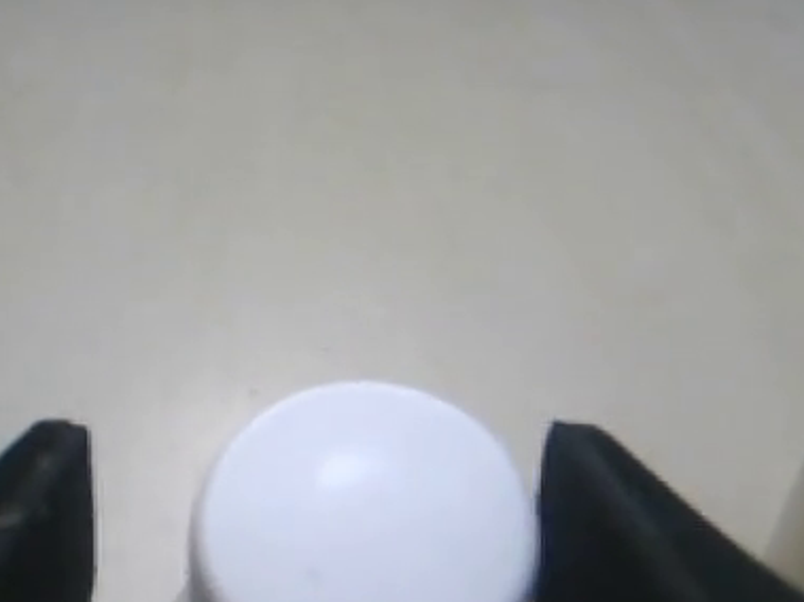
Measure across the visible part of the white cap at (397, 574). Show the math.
Physical span ≈ 3.7 cm
Edges: (189, 574), (535, 574)
Span in the image = 535 - 189 = 346 px
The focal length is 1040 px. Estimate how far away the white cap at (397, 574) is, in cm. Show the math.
Distance from the camera = focal length * physical span / span in the image = 1040 * 3.7 / 346 = 11.1 cm
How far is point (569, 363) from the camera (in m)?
0.33
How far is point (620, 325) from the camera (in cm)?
34.7
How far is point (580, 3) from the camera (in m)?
0.51
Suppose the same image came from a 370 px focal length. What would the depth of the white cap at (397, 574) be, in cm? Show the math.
Distance from the camera = focal length * physical span / span in the image = 370 * 3.7 / 346 = 4.0 cm
